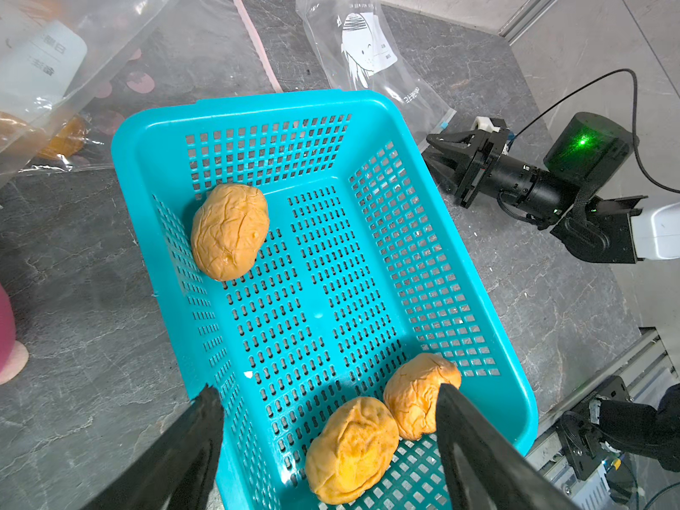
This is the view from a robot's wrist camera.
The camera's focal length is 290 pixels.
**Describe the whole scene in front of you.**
A blue-green plastic basket with three golden-brown bread rolls sits on a grey, marble-patterned surface. Clear plastic bags lie beyond it, and a black robotic gripper with a green light is on the right. Two dark gripper fingers reach in from the bottom of the view.

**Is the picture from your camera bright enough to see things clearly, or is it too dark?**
Bright enough and clear

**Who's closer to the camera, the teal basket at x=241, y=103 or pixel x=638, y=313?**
the teal basket at x=241, y=103

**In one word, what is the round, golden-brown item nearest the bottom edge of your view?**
Bread

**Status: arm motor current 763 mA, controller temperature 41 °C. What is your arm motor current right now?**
My arm motor current is 763 mA.

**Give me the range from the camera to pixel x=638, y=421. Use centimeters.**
~41.2 cm

